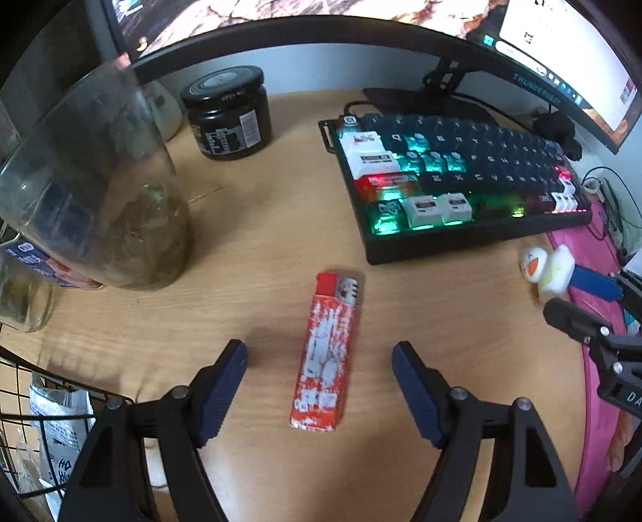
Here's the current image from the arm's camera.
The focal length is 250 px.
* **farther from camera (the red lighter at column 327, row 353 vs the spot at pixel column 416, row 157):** spot at pixel column 416, row 157
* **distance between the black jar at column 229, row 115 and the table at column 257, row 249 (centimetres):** 10.0
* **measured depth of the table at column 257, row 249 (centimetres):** 14.4
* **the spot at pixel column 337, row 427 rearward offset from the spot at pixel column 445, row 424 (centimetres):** 4.5
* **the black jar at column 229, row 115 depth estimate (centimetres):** 13.9
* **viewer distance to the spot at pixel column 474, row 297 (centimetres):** 13.1
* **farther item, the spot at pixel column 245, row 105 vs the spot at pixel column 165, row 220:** spot at pixel column 245, row 105
